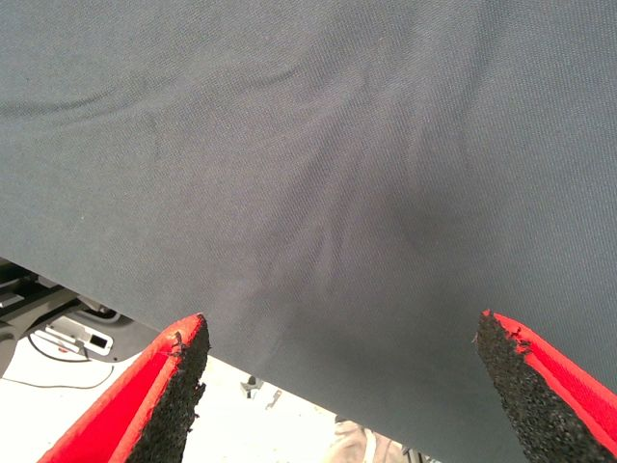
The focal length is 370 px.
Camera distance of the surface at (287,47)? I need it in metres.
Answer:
0.137
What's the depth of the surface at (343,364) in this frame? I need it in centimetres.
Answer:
18.3
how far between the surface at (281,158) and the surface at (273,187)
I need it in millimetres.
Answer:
13
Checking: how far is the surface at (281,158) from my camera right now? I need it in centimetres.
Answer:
15.1
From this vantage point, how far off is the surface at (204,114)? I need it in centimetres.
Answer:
14.7
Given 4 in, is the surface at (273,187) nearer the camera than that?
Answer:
nope
